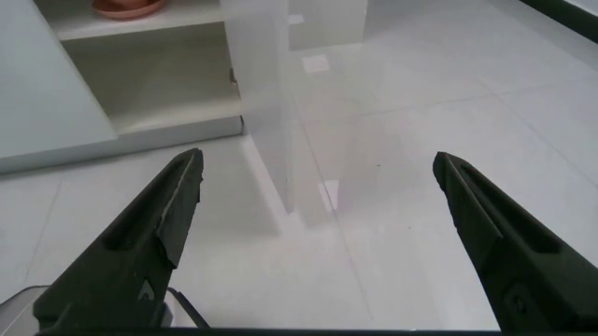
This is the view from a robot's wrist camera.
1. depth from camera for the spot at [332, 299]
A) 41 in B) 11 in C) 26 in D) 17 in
C
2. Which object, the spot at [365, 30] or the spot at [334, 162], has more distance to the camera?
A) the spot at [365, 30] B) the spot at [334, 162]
A
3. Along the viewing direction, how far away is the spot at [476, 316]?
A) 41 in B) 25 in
B
